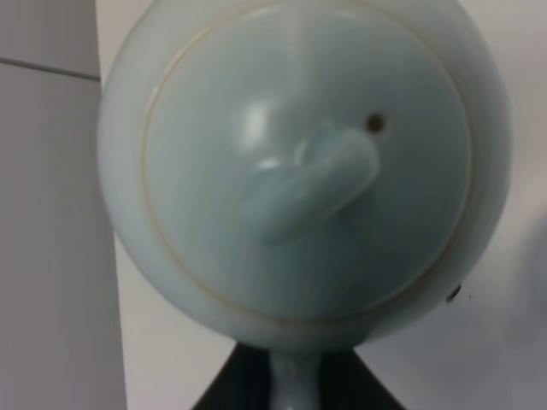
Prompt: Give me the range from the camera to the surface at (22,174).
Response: 380mm

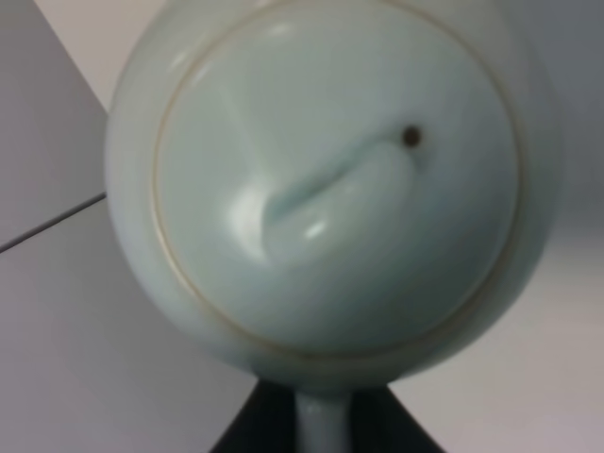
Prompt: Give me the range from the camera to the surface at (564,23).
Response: 142mm

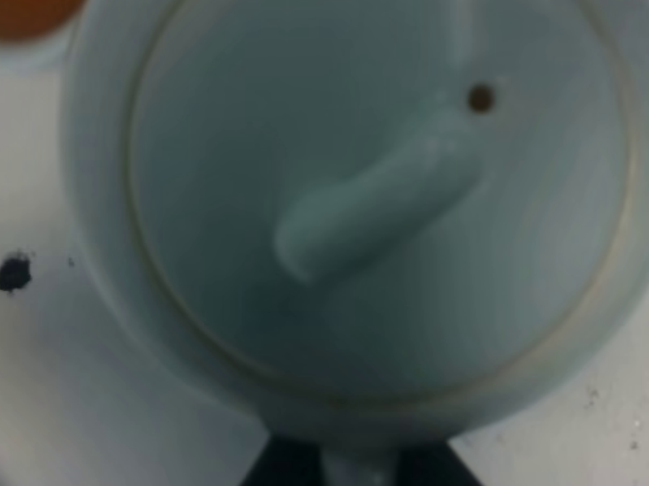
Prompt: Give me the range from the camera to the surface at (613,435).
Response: 195mm

